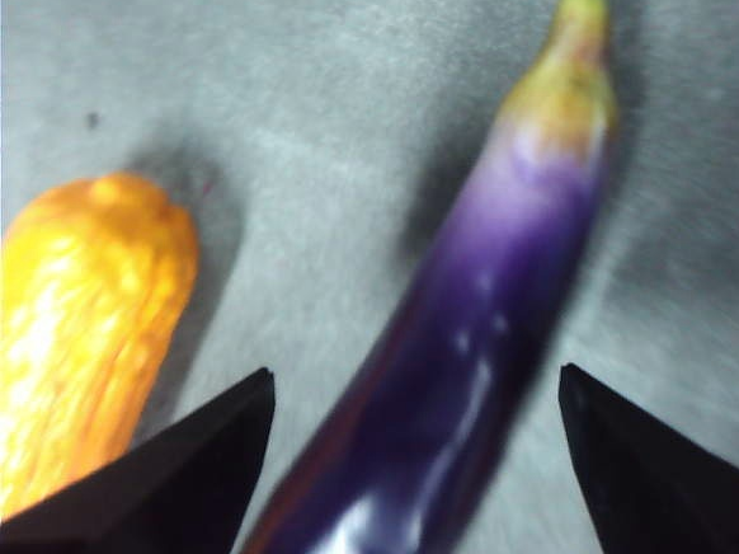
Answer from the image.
Using the gripper's own axes, the move from the fingertips to the eggplant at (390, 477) is 1 cm left, 1 cm down and 2 cm back.
